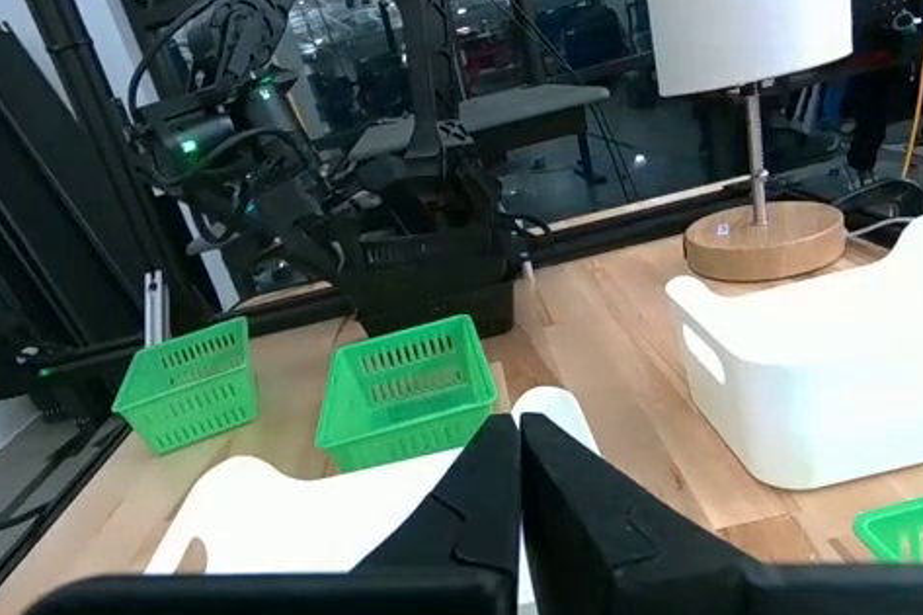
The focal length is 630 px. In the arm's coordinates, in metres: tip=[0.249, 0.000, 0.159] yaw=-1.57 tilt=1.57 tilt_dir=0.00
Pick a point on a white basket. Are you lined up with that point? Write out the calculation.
White basket: at (313, 516)
Where the gripper would land, going straight down: below the image
Offset right in the image ≈ -0.136 m
Offset up in the image ≈ 0.207 m
Image right, in the arm's axes = (cos(yaw), sin(yaw)) = (cos(-1.57), sin(-1.57)) = (0.001, -1.000)
Image up, in the arm's axes = (-sin(yaw), cos(yaw)) = (1.000, 0.001)
Move = offset right × image right + offset up × image up = -0.136 × (0.001, -1.000) + 0.207 × (1.000, 0.001) = (0.207, 0.136) m
New position = tip + move = (0.249, 0.000) + (0.207, 0.136) = (0.456, 0.136) m
Distance to move = √(0.207² + 0.136²) = 0.248 m
Lined up (within 0.02 m)? 0.248 ≥ 0.02, so no
